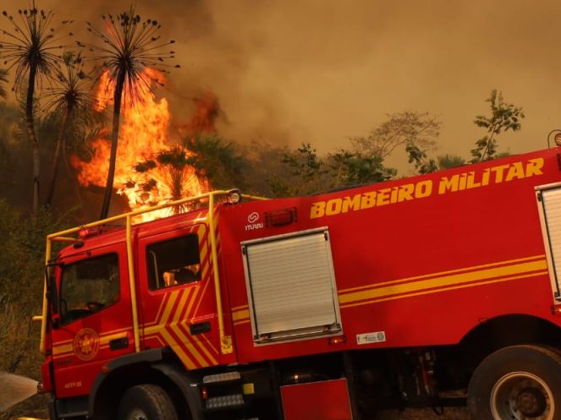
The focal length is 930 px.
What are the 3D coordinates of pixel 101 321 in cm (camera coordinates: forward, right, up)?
(1070, -208, -130)

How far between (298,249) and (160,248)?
5.62 feet

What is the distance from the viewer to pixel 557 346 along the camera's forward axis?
345 inches

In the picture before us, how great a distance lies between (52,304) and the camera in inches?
438

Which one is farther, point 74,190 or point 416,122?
point 74,190

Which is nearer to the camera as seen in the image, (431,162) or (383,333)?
(383,333)

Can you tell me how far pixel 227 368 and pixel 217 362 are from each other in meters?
0.19

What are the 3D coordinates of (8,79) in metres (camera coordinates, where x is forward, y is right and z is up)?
(52.25, -15.57, 7.49)

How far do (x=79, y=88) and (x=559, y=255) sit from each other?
98.1 feet

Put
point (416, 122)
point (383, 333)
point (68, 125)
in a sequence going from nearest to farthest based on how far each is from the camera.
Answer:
point (383, 333) < point (416, 122) < point (68, 125)

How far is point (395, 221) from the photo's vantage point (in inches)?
361

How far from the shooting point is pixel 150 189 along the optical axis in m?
37.2

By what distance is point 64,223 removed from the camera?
95.0 ft

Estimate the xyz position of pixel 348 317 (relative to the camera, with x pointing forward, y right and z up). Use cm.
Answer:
(935, 68, -108)

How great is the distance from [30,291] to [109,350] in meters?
10.0

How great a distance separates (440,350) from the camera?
9384 millimetres

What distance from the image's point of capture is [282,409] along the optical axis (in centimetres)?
964

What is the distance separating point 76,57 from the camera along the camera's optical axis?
118ft

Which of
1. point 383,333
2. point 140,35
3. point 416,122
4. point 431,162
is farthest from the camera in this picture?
point 140,35

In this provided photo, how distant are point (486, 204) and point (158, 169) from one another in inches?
1184

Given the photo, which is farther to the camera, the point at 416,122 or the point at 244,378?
the point at 416,122

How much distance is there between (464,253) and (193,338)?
3.07 m

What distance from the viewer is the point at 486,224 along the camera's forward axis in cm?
876
